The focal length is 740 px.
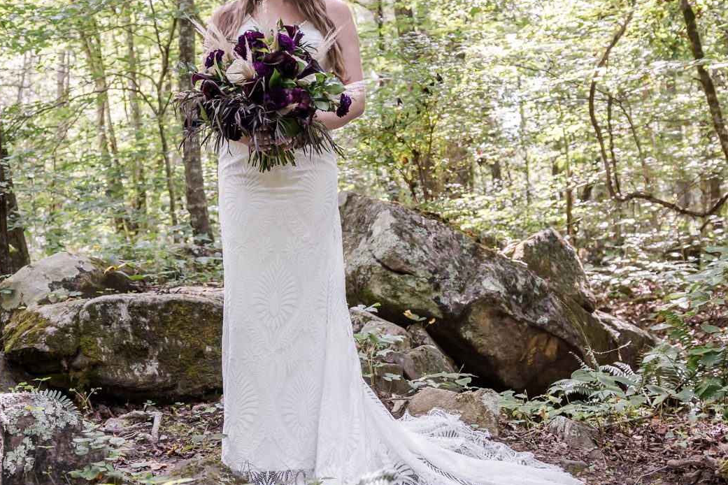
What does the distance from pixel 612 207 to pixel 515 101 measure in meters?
2.68

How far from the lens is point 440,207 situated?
11175 mm

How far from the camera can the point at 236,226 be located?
410cm

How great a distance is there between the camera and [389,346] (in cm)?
608

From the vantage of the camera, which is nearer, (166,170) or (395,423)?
(395,423)

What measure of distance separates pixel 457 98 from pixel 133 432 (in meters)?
8.22

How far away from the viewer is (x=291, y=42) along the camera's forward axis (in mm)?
3723

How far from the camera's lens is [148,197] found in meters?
14.5

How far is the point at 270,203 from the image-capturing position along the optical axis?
4049 mm

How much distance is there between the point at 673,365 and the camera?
5608 mm

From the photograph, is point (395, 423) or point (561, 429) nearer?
point (395, 423)

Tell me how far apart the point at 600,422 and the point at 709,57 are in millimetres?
6520

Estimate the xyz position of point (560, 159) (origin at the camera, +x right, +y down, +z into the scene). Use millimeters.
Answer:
(3278, -1418, 12991)

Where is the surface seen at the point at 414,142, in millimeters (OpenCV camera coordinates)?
(745, -1563, 11653)

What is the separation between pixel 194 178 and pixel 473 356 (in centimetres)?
401

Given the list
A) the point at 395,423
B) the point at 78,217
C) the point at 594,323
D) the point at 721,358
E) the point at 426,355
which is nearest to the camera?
the point at 395,423

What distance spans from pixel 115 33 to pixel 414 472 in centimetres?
1388

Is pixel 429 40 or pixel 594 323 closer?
pixel 594 323

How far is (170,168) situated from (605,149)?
281 inches

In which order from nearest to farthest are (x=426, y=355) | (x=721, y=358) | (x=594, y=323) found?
(x=721, y=358), (x=426, y=355), (x=594, y=323)

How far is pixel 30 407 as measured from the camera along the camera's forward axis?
11.4 feet

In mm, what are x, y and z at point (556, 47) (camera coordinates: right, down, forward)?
(2644, -2736, 10676)

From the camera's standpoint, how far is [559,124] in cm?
1256
